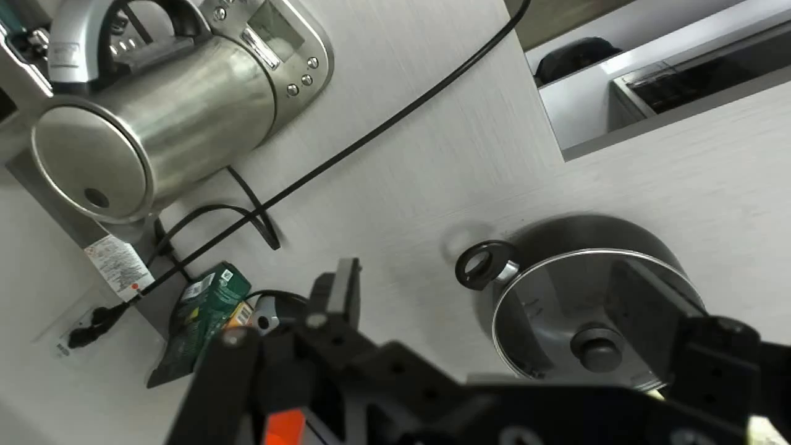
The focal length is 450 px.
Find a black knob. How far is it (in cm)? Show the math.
Location: (600, 354)
Opposite edges: (600, 338), (600, 372)
Apparent size = 372 - 338 = 34 px
Physical size ≈ 4.3 cm
Depth = focal length × physical size / apparent size = 450 × 4.3 / 34 = 56.9 cm
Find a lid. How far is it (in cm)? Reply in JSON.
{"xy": [83, 152], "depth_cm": 43.1}
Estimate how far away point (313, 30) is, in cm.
57.0
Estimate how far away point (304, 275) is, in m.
0.796
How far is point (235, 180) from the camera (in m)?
0.726
